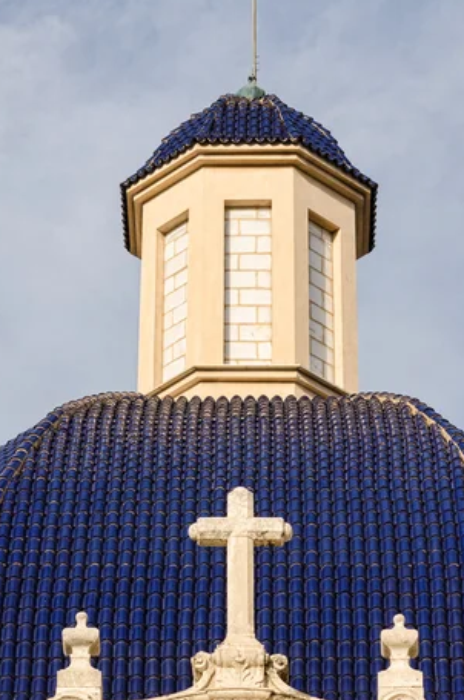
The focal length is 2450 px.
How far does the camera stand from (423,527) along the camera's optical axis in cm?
3043

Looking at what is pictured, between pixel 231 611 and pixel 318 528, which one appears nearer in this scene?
pixel 231 611

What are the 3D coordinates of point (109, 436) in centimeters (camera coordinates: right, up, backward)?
(-164, -116, -3292)

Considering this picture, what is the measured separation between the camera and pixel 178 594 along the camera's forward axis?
95.8ft

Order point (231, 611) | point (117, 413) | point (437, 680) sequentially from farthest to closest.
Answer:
point (117, 413) > point (437, 680) > point (231, 611)

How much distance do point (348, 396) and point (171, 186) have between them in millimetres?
5285

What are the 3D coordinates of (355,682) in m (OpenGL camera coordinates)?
(1.40, -3.77, -27.83)

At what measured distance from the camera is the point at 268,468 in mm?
31863

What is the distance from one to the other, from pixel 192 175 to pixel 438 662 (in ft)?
39.5

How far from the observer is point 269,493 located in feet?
102

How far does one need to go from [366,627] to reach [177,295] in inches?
403

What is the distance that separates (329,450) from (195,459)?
1785 mm

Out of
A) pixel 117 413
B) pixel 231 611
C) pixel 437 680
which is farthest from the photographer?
pixel 117 413

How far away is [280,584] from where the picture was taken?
29.4 metres

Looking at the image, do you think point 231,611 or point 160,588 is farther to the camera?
point 160,588

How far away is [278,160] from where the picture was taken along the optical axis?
37626mm

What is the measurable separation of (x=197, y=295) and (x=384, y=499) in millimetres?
6965

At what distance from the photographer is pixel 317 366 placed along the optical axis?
3700 cm

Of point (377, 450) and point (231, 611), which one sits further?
point (377, 450)

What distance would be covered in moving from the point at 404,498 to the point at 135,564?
3653mm

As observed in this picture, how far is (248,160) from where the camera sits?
124ft

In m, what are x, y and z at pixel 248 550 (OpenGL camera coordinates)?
(0.14, -1.79, -21.93)

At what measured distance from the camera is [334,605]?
95.3 feet
